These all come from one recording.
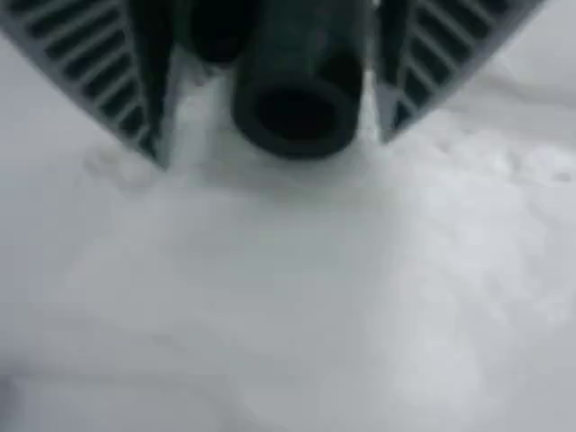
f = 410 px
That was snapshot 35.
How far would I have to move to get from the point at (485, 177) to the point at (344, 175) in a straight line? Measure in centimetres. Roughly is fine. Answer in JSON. {"result_cm": 4}
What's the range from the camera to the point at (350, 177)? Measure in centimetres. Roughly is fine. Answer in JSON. {"result_cm": 12}
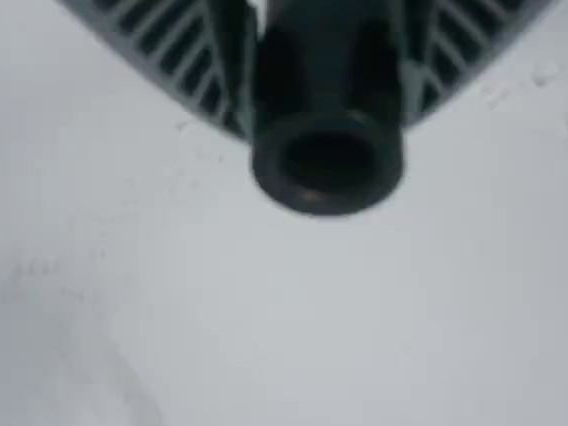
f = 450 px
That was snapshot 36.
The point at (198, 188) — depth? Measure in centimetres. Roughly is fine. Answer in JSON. {"result_cm": 24}
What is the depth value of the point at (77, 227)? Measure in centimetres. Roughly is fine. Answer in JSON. {"result_cm": 24}
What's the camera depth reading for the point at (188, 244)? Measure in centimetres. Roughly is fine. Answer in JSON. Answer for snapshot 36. {"result_cm": 25}
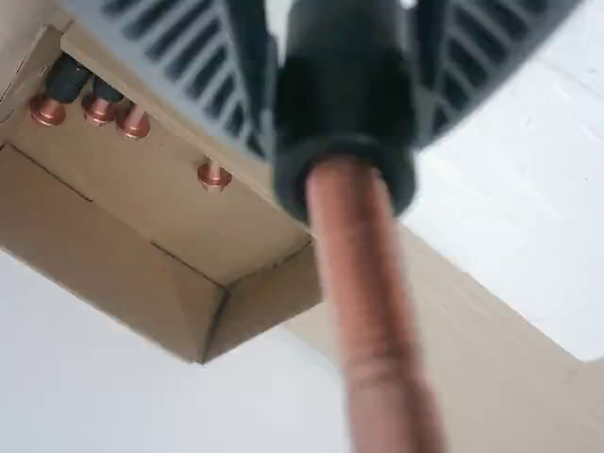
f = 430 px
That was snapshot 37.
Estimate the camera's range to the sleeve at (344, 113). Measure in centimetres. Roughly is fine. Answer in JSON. {"result_cm": 10}
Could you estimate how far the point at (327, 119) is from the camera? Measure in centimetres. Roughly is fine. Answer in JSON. {"result_cm": 10}
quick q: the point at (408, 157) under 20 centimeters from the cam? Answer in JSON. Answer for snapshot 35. {"result": true}
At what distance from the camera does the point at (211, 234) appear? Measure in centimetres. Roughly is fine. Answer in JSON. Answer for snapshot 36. {"result_cm": 25}
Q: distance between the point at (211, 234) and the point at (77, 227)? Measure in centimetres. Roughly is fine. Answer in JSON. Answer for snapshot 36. {"result_cm": 7}
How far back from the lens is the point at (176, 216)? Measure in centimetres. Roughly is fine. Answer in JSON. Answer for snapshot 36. {"result_cm": 24}
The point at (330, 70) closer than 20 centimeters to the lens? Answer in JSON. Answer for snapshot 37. {"result": true}
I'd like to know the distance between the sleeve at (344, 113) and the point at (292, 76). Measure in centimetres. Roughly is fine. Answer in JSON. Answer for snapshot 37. {"result_cm": 2}
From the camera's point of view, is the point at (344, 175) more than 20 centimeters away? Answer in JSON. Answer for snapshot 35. {"result": false}
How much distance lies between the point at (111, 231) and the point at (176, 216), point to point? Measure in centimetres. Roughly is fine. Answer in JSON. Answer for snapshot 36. {"result_cm": 4}
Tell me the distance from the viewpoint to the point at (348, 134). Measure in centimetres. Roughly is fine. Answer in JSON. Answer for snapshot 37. {"result_cm": 10}
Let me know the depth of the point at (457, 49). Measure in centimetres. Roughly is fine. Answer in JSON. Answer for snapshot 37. {"result_cm": 9}
